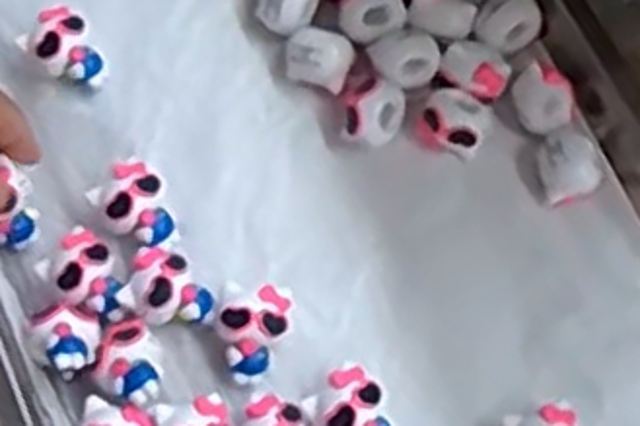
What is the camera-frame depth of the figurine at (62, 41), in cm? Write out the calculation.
Edges: (34, 24), (105, 71)
True size parallel to the image plane ≈ 3.3 cm
Size in pixels = √((105 − 34)² + (71 − 24)²) = 85 px
Focal length ≈ 1230 px
Distance = focal length × true size / size in pixels = 1230 × 3.3 / 85 = 47.8 cm
